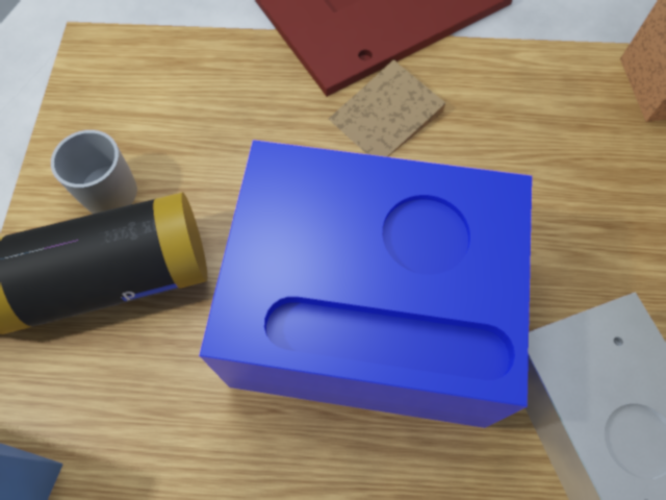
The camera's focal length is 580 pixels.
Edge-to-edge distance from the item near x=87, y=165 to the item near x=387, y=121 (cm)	13.1
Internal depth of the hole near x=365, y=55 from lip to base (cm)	0.6
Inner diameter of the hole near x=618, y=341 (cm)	0.5
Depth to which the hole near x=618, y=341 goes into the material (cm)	0.5
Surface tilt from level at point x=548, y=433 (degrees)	90
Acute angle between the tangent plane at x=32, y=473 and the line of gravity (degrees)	0
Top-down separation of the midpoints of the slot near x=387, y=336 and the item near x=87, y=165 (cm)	20.2
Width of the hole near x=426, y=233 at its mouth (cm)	4.1
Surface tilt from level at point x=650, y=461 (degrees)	0
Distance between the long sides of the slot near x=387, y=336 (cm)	2.5
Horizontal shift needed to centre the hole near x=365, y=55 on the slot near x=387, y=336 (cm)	21.6
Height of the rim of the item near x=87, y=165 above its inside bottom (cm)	3.5
